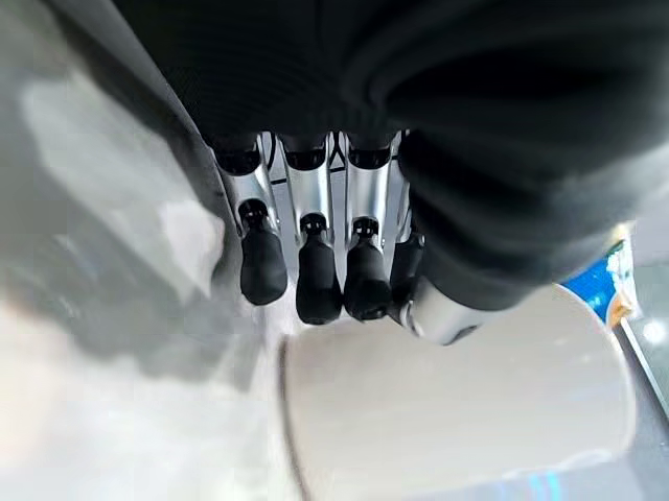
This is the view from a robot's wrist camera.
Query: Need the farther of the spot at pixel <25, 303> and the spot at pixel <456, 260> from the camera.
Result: the spot at pixel <456, 260>
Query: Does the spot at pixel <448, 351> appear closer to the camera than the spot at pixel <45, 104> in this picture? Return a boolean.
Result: false
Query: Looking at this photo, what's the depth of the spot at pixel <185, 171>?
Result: about 10.5 centimeters
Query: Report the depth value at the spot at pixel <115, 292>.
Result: about 6.9 centimeters
